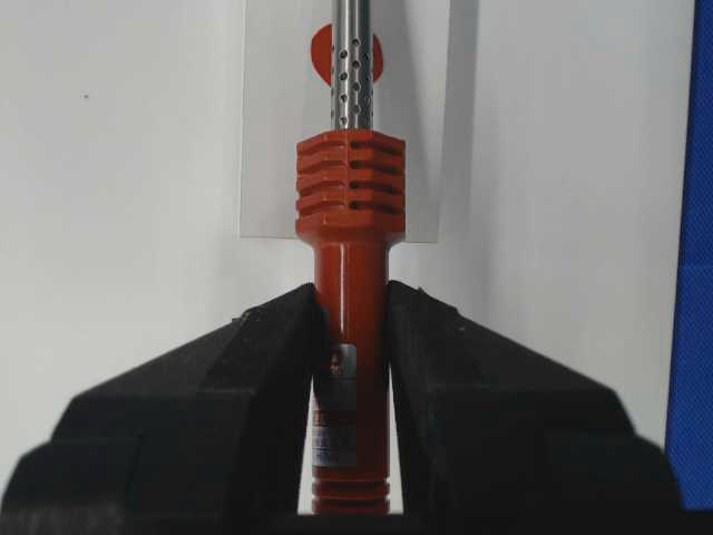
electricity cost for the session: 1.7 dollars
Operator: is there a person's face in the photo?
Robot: no, there isn't
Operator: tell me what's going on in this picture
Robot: a black gripper is holding a red-handled soldering iron with a perforated metal shaft over a white surface, with a white card with a red spot behind it and a strip of blue along the right edge.
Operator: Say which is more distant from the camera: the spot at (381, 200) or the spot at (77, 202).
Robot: spot at (77, 202)
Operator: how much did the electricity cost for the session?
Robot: 1.7 dollars
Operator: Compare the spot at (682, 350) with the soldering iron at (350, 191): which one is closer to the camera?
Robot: soldering iron at (350, 191)
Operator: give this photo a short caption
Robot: gripper holding a red soldering iron
